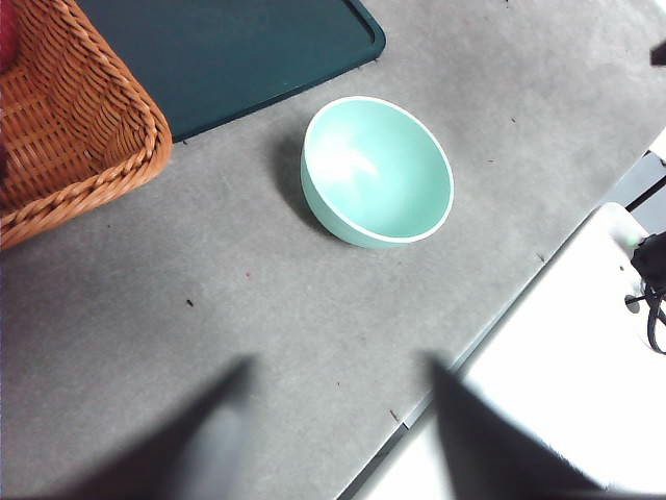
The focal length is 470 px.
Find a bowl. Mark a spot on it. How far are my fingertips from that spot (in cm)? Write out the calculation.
Where the fingertips would meet: at (344, 364), depth ≈ 12.3 cm
Bowl: at (376, 171), depth ≈ 40.4 cm
Ahead = object depth - fingertip depth = 40.4 - 12.3 = 28.1 cm
Right of the fingertips ≈ 2.9 cm
Down from the fingertips ≈ -9.8 cm
Distance = sqrt(ahead^2 + right^2 + down^2) = sqrt(28.1^2 + 2.9^2 + (-9.8)^2) = 29.9 cm
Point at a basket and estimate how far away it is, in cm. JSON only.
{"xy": [88, 138], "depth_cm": 30.4}
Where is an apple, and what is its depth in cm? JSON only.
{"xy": [10, 31], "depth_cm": 27.1}
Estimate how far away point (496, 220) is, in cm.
44.5
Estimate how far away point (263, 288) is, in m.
0.330
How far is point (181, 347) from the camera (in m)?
0.294
